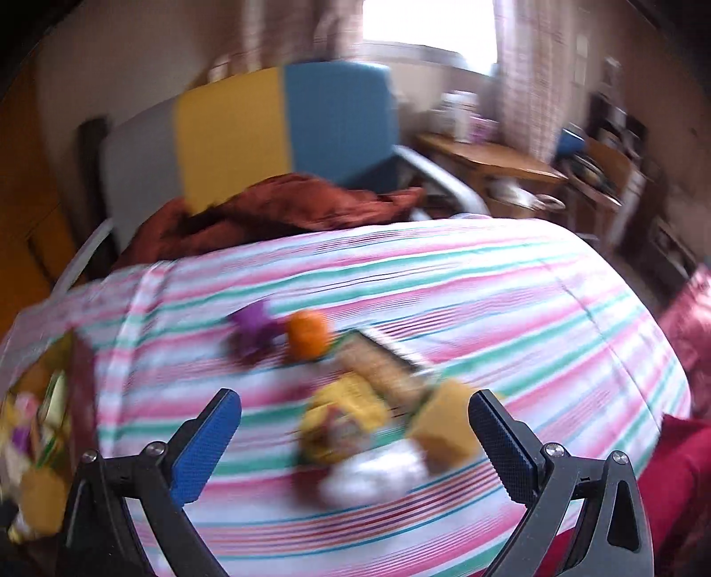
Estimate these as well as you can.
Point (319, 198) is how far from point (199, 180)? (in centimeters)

54.8 centimetres

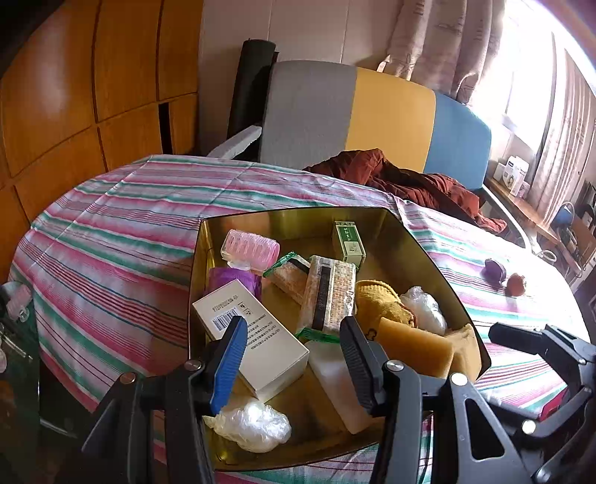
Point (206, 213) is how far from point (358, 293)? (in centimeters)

28.7 centimetres

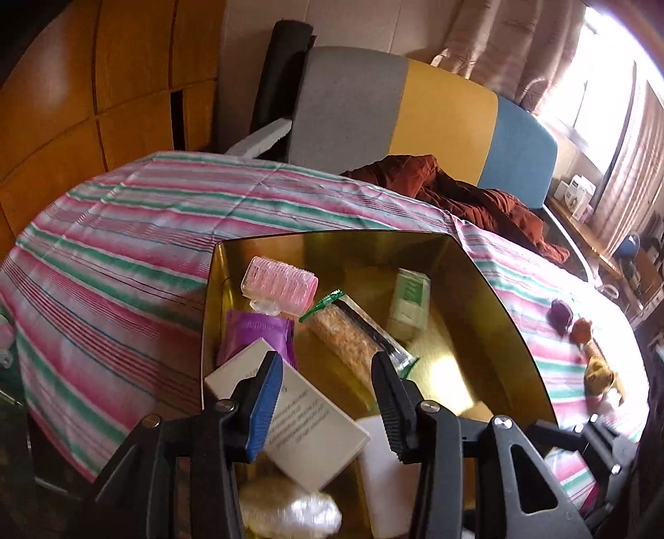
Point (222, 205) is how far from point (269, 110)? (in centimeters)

77.4 centimetres

